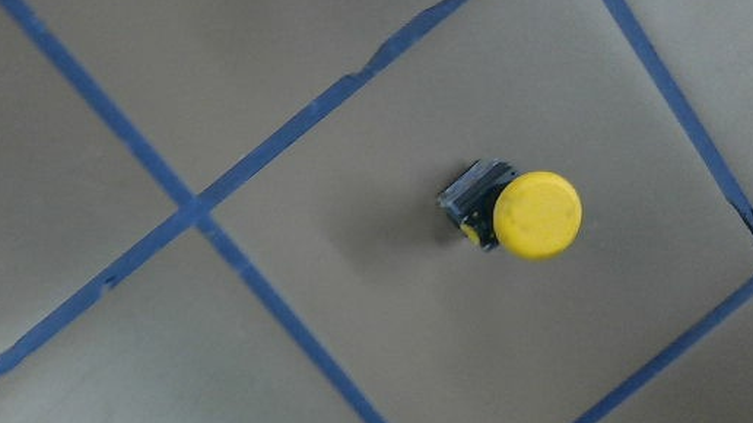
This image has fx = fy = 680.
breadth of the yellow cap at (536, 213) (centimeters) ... 3.5
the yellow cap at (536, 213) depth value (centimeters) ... 28.2
